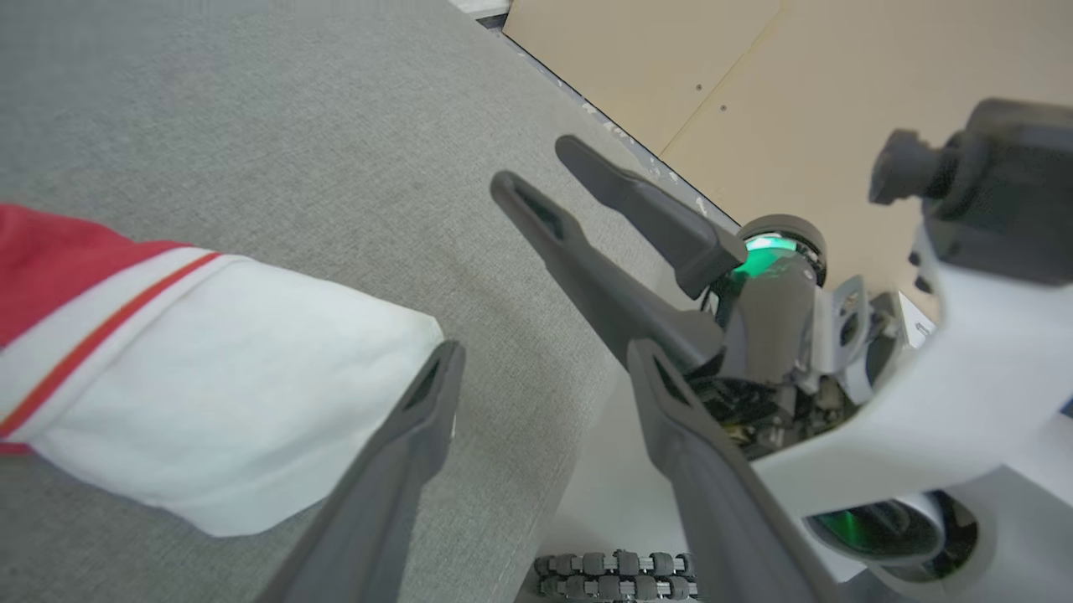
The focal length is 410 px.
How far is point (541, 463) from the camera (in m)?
0.196
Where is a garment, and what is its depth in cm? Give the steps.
Position in the image: (206, 371)
Opposite edges: (151, 505), (226, 254)
Size in pixels = sqrt((226 - 151)^2 + (505 - 254)^2) = 262 px
Physical size: about 7.4 cm
Depth = focal length * physical size / size in pixels = 410 * 7.4 / 262 = 11.6 cm
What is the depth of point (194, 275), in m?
0.116
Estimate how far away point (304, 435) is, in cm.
12.5
